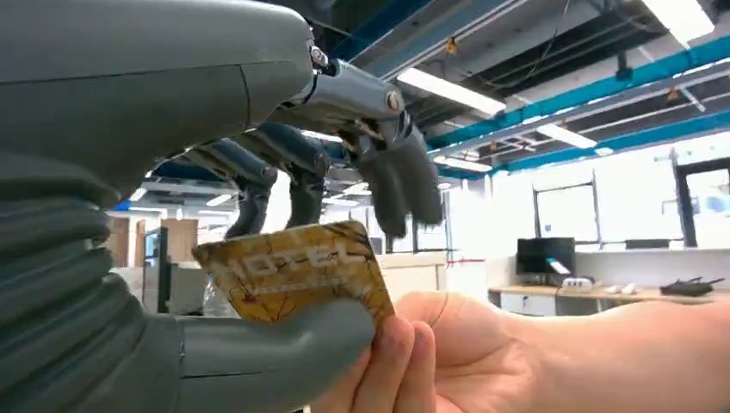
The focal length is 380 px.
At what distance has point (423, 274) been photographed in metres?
0.47

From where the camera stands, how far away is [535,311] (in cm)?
225.9
